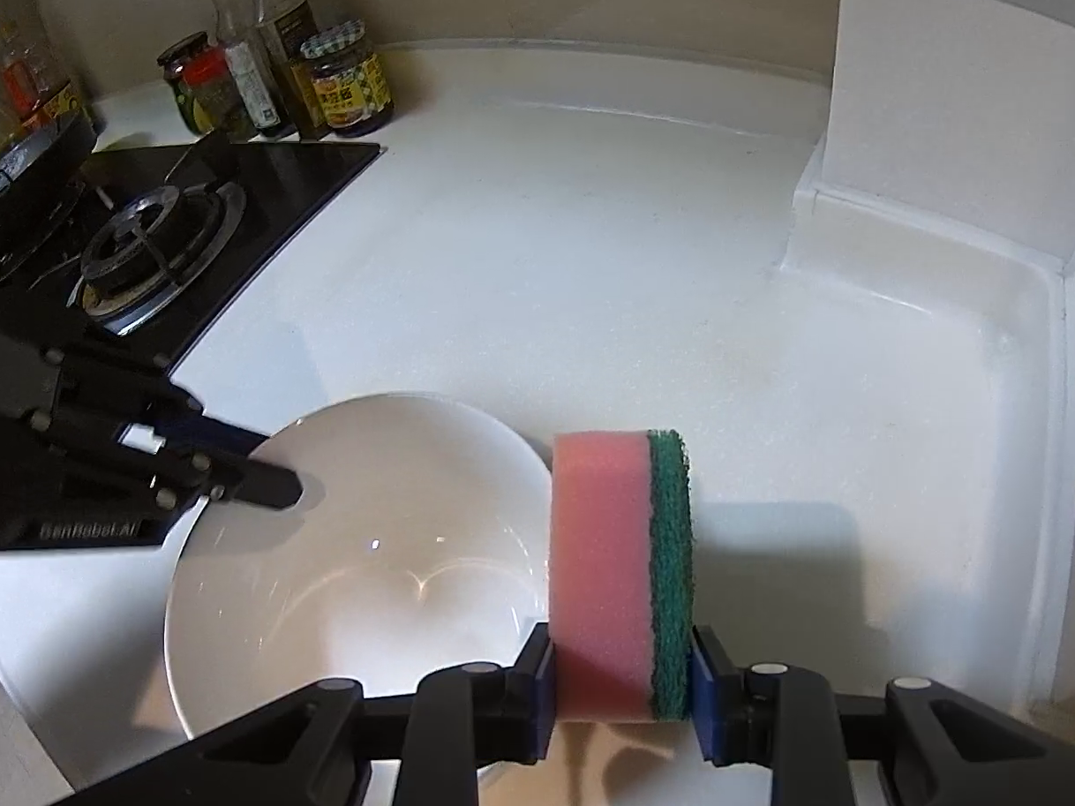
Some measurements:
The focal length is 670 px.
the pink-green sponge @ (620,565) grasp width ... 30 mm
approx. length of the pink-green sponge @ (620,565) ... 63 mm
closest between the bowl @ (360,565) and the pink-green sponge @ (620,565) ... The pink-green sponge
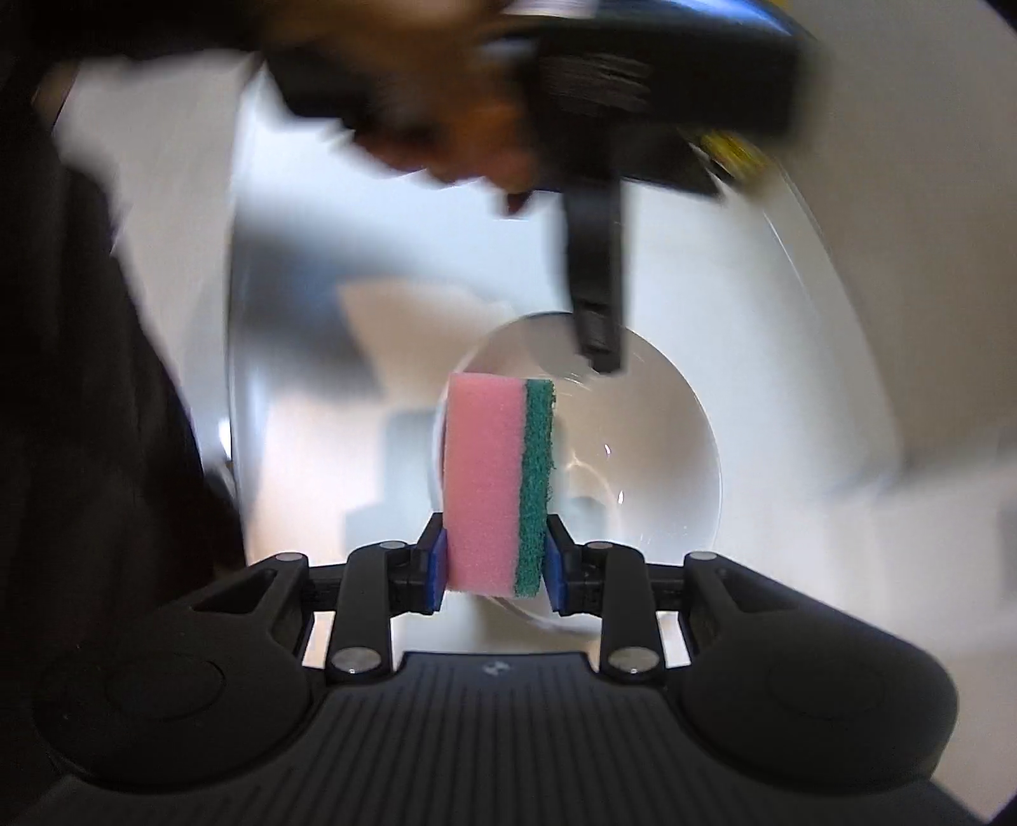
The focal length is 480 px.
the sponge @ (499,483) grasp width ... 28 mm
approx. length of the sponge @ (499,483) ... 60 mm
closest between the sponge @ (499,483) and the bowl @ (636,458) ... The sponge
